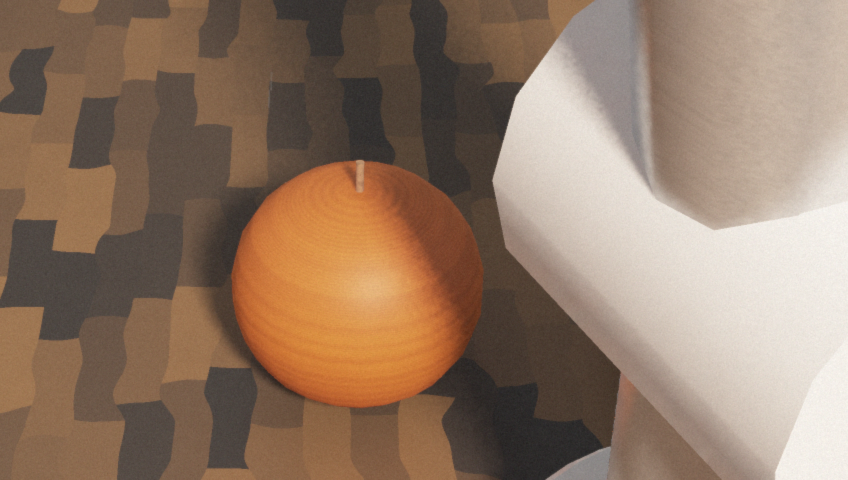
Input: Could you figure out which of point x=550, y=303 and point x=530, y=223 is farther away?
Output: Point x=550, y=303
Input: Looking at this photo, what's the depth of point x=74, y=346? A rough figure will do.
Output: 0.61 metres
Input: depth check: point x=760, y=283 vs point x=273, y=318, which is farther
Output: Point x=273, y=318
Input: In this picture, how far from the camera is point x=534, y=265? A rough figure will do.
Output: 0.44 metres
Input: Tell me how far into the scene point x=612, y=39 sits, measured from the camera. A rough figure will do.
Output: 0.41 metres
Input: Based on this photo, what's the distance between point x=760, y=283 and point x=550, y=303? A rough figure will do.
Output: 0.27 metres
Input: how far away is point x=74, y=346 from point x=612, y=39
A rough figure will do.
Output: 0.26 metres
